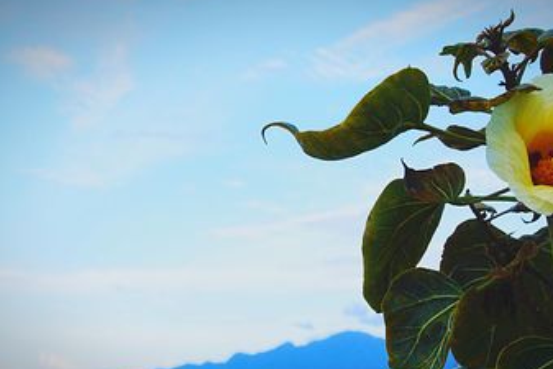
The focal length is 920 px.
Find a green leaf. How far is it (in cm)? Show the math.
Location: (370, 118)
Edge pixels: (302, 150), (429, 91)
Size in pixels = √((429 − 302)² + (150 − 91)²) = 140 px
Physical size ≈ 7.1 cm
Depth = focal length × physical size ÷ size in pixels = 920 × 7.1 ÷ 140 = 46.7 cm
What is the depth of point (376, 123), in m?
0.473
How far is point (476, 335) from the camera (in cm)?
50.5
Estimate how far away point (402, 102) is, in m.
0.469
